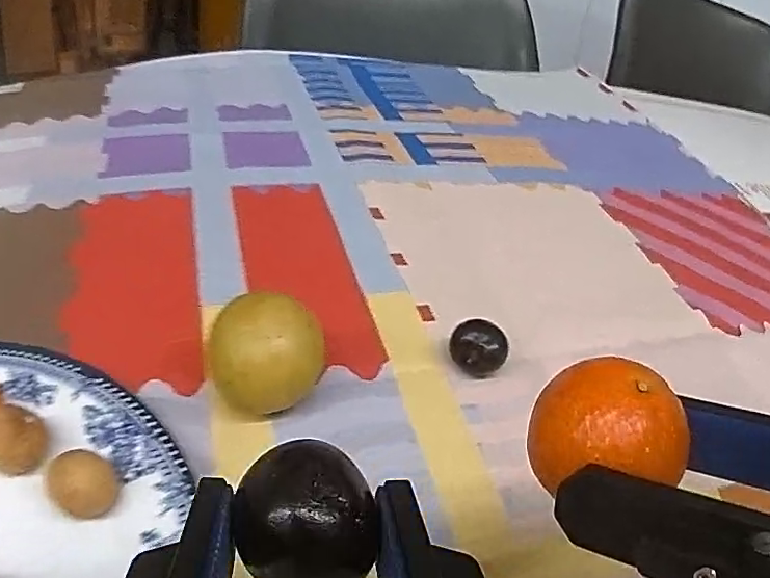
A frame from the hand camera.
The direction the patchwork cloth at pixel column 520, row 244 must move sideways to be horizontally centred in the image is left.
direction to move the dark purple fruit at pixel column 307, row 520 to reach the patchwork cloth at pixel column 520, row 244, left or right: right
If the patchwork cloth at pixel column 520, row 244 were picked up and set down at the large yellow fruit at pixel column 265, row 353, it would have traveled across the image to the left.
